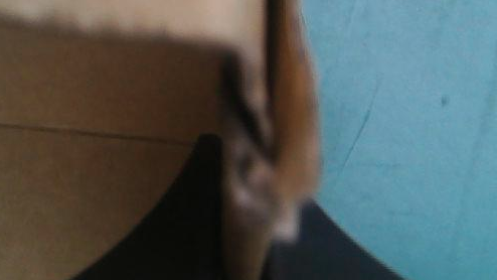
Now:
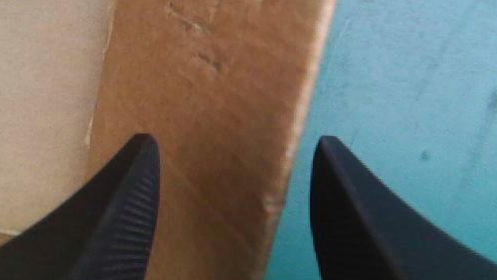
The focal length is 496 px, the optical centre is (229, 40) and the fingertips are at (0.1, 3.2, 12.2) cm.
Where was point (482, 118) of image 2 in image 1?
[493, 64]
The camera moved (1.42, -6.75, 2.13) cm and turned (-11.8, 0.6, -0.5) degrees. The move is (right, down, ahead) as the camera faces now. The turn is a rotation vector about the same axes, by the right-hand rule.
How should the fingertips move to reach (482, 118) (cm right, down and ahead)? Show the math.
Match in image 1: (493, 64)
Lens distortion: small
With the camera's turn undone = (493, 64) rotated by (11.8, -0.6, 0.5) degrees = (489, -36)
Disparity in y = -36 − 118 = -154 px
Pixels from centre = -36 − 40 = -76 px
Depth = (focal length × move down − pixels from centre × move ahead) / disparity = (496 × (-6.75) − (-76) × 2.13) / (-154) = (-3348 − (-161.88)) / (-154) = -3186.12 / (-154) = 20.7 cm
Right of the camera ≈ 10.4 cm
Down from the camera ≈ 3.2 cm
Offset = (right, down, depth) − fingertips = (10.4, 3.2, 20.7) − (0.1, 3.2, 12.2) = (10.3, 0.0, 8.5) cm
Would the fingertips close on that exact spot? no
